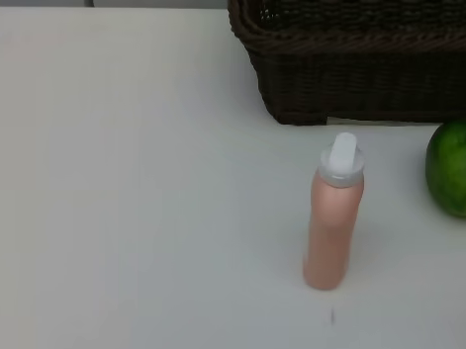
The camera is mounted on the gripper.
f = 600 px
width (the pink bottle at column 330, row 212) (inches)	1.1
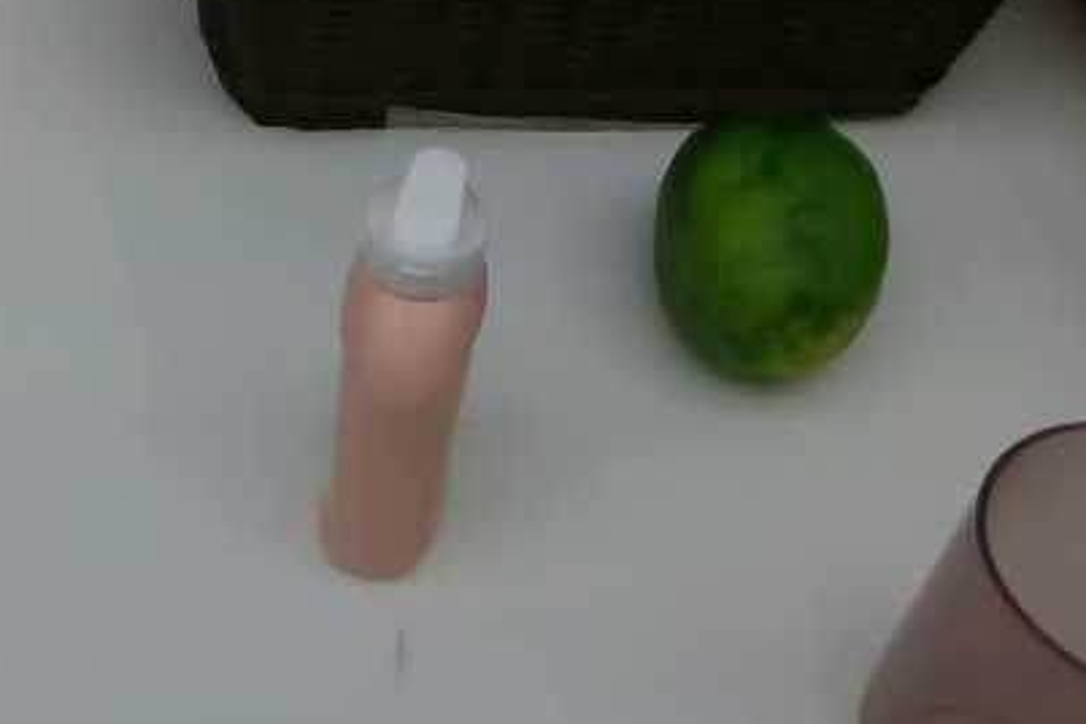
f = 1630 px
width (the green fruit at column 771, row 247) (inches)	2.4
